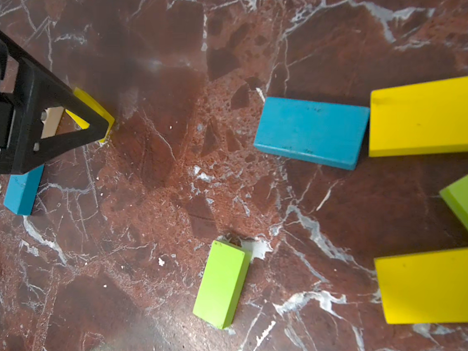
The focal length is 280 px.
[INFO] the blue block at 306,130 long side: 5.9 cm.
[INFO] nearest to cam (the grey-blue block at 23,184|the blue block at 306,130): The blue block.
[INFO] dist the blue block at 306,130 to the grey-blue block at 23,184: 28.2 cm.
